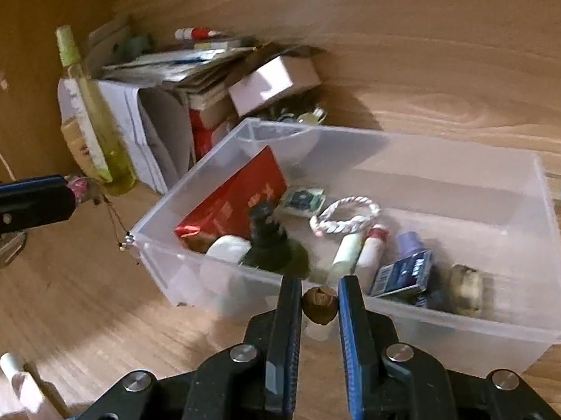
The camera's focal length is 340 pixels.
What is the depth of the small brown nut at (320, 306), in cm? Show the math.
Physical size ≈ 1.4 cm
Endpoints: (320, 286), (320, 324)
Size in pixels = 324 - 286 = 38 px
Depth = focal length × physical size / size in pixels = 340 × 1.4 / 38 = 12.5 cm
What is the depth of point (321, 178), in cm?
32.0
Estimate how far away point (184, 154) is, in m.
0.359
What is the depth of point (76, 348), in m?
0.215
